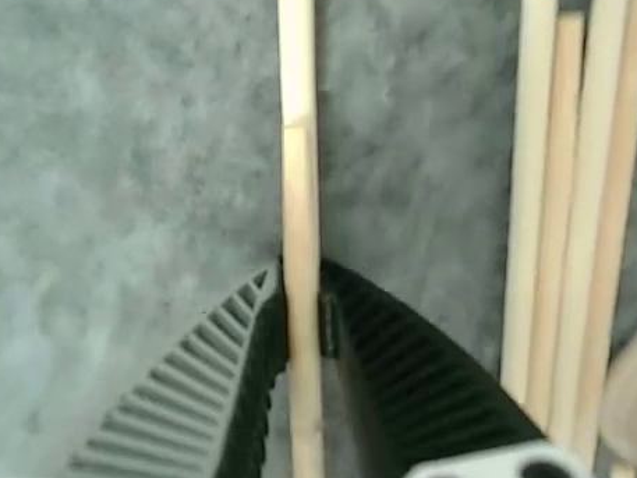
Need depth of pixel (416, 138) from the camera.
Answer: ~11.2 cm
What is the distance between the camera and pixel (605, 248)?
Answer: ~12.1 cm
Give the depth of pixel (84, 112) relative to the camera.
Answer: ~10.9 cm
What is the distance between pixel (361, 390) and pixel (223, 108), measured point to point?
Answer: ~5.2 cm
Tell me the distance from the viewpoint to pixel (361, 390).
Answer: ~9.7 cm
